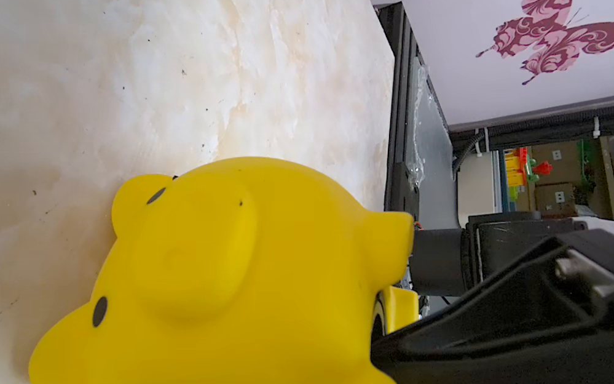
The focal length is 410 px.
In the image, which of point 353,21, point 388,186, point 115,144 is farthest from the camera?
point 388,186

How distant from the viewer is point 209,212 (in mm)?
107

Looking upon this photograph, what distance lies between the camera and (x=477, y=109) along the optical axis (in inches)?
28.93

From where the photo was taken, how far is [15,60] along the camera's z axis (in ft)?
0.405

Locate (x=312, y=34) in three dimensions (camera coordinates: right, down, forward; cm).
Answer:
(0.2, -10.9, 31.0)

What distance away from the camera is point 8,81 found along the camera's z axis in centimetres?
12.1

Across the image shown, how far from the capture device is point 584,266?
0.133 m

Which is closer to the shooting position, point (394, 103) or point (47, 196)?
point (47, 196)

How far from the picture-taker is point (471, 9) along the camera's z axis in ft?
1.892

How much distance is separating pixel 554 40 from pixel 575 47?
3.2 centimetres

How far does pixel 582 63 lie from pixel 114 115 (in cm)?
67.6

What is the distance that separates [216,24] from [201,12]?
0.011 metres

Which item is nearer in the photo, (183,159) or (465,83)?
(183,159)

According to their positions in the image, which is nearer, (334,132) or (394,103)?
(334,132)

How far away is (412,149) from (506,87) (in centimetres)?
28.6

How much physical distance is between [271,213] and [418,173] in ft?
1.393

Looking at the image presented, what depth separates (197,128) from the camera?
19.4 cm

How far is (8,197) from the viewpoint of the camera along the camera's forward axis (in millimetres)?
118

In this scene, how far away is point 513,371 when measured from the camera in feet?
0.373

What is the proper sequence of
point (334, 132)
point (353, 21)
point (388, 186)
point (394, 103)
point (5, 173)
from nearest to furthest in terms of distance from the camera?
point (5, 173) < point (334, 132) < point (353, 21) < point (388, 186) < point (394, 103)

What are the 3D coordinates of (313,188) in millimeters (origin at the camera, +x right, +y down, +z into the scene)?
(1, -1, 122)

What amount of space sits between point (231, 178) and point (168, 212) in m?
0.020

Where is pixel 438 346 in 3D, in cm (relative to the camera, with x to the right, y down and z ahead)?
(4.0, 4.5, 13.2)
